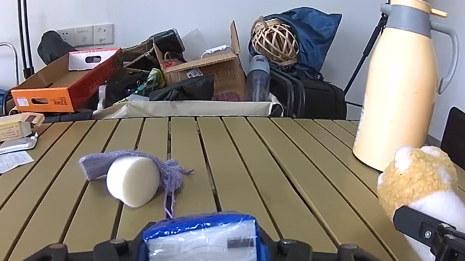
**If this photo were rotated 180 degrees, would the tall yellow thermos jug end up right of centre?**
No

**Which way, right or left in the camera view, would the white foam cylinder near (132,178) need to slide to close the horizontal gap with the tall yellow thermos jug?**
Right

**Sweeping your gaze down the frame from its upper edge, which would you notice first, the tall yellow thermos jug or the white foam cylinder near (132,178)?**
The tall yellow thermos jug

